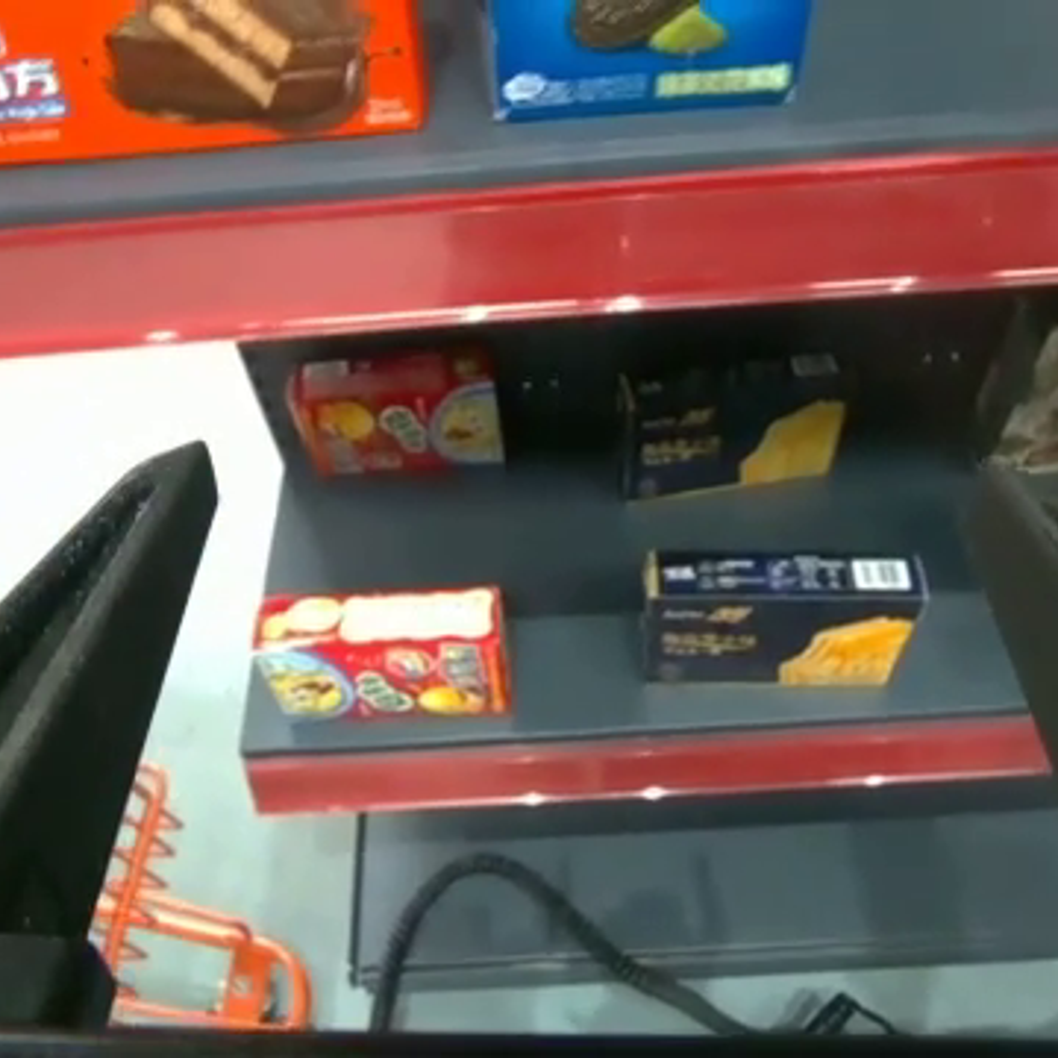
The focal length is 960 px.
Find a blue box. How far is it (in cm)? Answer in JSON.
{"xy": [559, 77], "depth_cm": 30.0}
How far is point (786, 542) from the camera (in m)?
0.68
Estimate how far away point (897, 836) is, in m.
0.95
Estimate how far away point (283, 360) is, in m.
0.73
